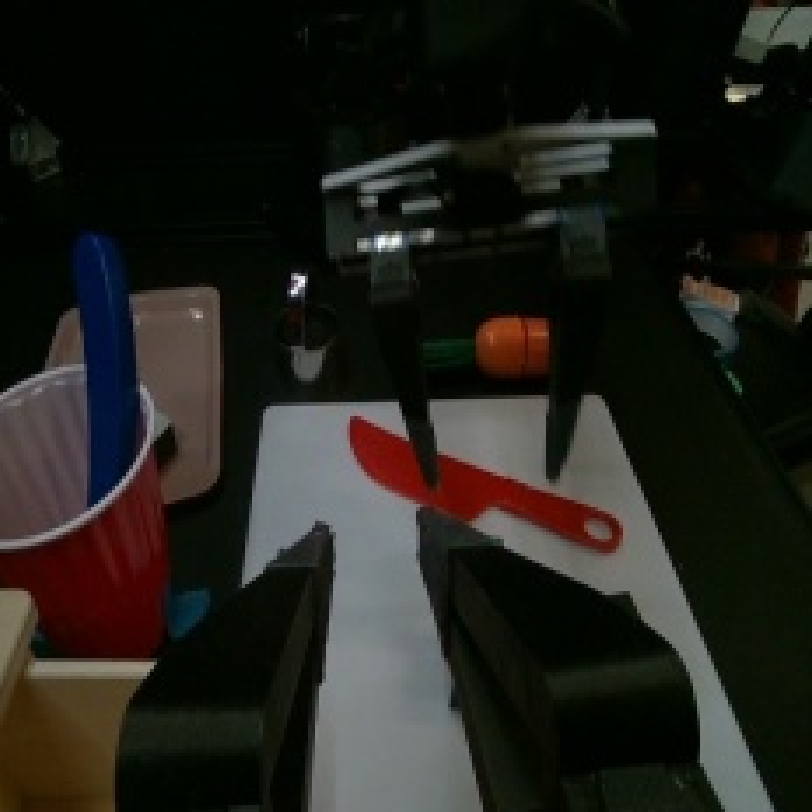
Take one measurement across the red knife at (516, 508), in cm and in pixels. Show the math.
Physical span ~ 17.3 cm
Edges: (352, 446), (617, 547)
Span in pixels = sqrt((617 - 352)**2 + (547 - 446)**2) = 284 px
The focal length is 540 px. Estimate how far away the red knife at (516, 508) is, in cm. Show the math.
Depth = focal length * physical span / span in pixels = 540 * 17.3 / 284 = 32.9 cm
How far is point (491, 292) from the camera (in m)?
0.482
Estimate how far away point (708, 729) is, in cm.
26.2
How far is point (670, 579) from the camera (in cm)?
31.0
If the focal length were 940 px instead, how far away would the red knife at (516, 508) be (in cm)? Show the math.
Depth = focal length * physical span / span in pixels = 940 * 17.3 / 284 = 57.3 cm
